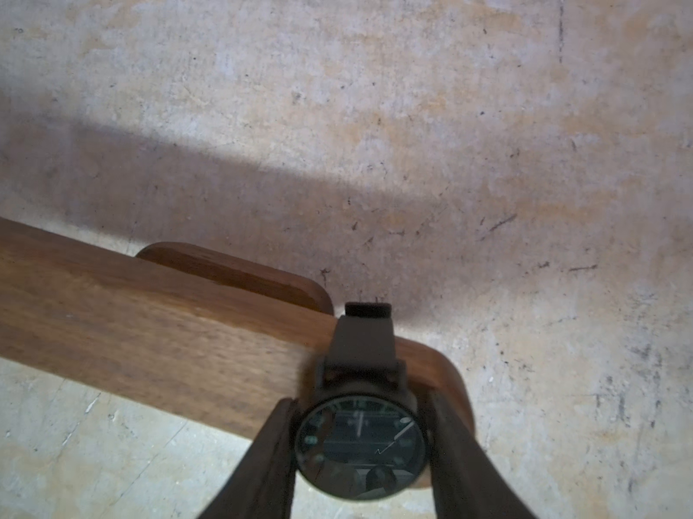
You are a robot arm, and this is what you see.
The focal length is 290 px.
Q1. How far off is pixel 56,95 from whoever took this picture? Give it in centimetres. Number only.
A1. 20.8

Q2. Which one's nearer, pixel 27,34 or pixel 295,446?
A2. pixel 295,446

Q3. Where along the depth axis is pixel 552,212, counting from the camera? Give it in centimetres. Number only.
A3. 17.4

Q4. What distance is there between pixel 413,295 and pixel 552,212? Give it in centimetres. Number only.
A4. 9.8

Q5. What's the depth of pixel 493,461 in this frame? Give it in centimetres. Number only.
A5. 17.9

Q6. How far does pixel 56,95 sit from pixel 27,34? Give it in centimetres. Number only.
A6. 4.5

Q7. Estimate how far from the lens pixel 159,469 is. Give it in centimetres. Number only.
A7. 20.3

